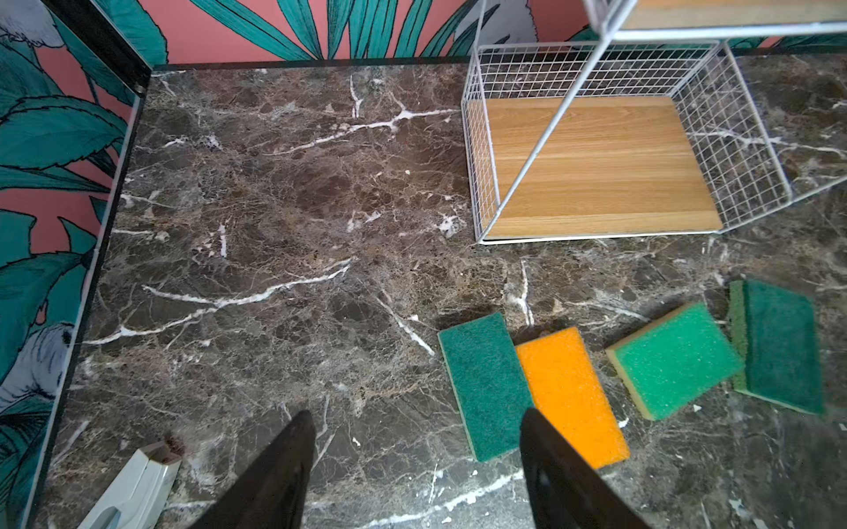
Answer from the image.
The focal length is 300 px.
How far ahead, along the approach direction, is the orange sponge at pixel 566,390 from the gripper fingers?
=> 14.2 cm
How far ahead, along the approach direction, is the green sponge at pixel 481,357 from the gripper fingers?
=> 16.2 cm
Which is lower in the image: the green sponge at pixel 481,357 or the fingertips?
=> the fingertips
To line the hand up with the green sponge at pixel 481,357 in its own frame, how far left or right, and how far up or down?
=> right 6.9 cm, down 13.2 cm
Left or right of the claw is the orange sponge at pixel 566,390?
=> right
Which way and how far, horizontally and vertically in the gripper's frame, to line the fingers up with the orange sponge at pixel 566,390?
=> right 15.2 cm, down 15.4 cm
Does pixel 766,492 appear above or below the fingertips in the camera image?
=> below
